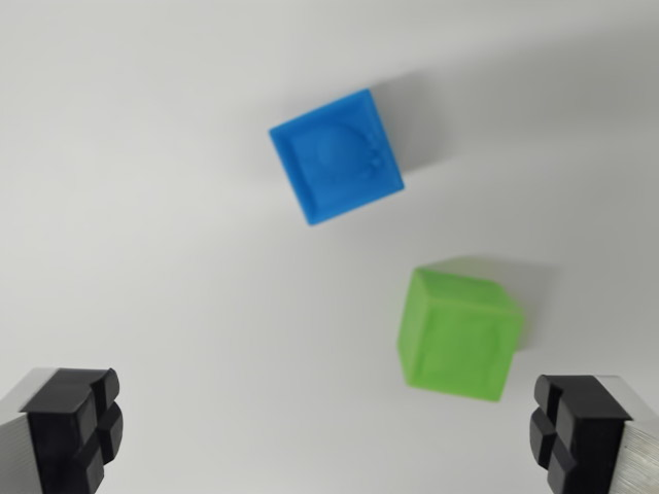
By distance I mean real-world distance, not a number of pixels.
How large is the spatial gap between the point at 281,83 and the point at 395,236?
115 millimetres

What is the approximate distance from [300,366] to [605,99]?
0.820 ft

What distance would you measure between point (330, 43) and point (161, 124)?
0.362 ft

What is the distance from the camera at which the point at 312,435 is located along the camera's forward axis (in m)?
0.363

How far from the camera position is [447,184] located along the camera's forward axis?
319mm

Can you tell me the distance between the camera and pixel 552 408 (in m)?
0.104

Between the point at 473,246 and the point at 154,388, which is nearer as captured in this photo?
the point at 473,246

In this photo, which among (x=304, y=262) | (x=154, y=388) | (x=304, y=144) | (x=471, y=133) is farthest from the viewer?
(x=154, y=388)

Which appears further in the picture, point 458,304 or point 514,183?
point 514,183

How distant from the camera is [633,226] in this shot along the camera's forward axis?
32.3cm

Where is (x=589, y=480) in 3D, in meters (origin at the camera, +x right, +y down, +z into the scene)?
(0.044, 0.040, 0.092)

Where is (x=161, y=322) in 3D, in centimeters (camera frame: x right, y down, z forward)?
(-11.6, 4.8, 34.3)

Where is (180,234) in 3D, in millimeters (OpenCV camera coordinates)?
(-99, -9, 329)

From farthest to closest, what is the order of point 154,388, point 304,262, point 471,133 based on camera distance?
1. point 154,388
2. point 304,262
3. point 471,133

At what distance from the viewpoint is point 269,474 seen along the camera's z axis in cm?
37.1

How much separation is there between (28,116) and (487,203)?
0.281 meters

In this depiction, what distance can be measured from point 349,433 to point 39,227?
9.56 inches

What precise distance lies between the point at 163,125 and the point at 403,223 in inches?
6.17

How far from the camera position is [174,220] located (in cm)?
32.7

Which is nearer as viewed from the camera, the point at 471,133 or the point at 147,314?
the point at 471,133

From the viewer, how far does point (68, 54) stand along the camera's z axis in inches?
11.92

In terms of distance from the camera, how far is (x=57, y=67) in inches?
12.00

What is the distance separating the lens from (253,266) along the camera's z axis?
0.333 meters
